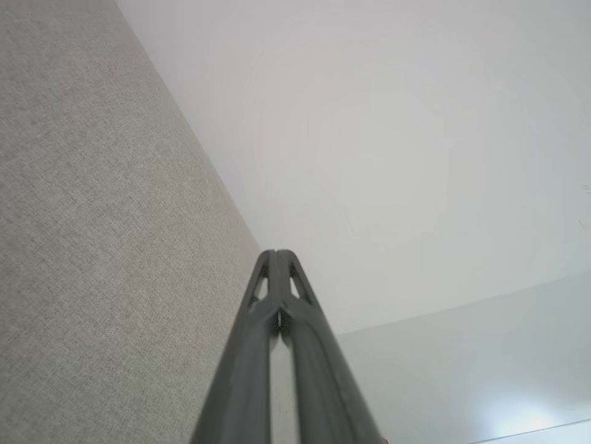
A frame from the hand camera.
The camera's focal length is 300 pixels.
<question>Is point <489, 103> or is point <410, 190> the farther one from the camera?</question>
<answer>Point <410, 190></answer>
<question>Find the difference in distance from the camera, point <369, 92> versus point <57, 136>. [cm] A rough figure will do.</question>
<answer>Approx. 33 cm</answer>
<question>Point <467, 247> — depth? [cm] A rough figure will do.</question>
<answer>Approx. 68 cm</answer>
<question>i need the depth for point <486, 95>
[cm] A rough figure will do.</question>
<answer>Approx. 50 cm</answer>
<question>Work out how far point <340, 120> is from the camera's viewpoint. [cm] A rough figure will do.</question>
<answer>Approx. 54 cm</answer>
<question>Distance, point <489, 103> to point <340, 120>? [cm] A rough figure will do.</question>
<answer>Approx. 25 cm</answer>
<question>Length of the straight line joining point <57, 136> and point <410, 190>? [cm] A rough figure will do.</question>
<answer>Approx. 57 cm</answer>
